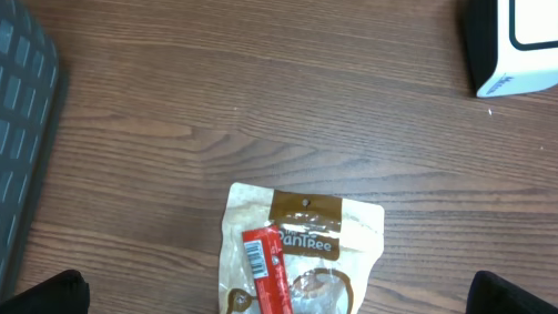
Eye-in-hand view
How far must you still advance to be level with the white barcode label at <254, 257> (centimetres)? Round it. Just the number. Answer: 18
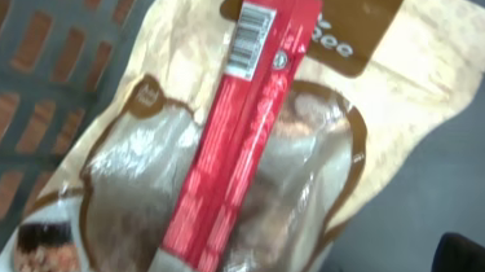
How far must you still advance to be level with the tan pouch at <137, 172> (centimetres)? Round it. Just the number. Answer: 10
